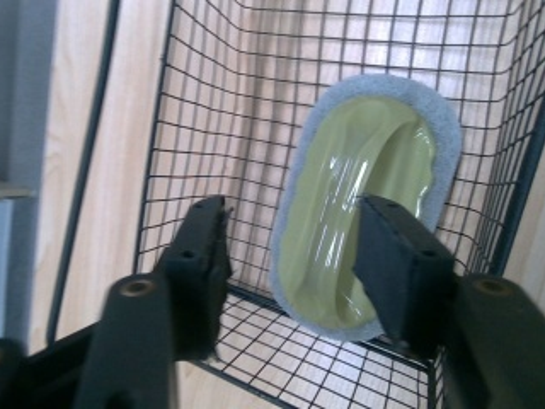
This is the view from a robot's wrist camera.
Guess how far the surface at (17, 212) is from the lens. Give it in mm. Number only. 1187
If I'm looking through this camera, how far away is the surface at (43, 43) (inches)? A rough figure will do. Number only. 47
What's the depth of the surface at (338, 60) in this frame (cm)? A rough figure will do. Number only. 21
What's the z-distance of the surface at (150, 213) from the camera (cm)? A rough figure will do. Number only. 27
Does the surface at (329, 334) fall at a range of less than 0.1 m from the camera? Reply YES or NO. NO
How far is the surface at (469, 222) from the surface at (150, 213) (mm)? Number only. 206
